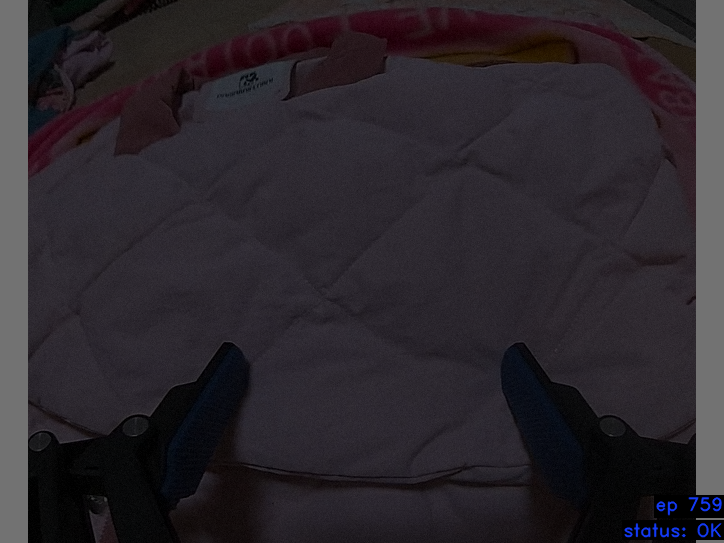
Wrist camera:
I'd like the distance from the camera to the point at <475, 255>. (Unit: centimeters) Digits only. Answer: 11.7
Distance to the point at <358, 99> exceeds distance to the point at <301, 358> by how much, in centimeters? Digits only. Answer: 4.9
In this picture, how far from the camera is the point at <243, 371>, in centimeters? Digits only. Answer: 10.6
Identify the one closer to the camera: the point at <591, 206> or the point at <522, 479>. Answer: point at <522, 479>
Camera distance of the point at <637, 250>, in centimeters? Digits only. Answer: 10.8
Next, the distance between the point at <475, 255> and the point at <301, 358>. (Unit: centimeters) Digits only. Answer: 6.4
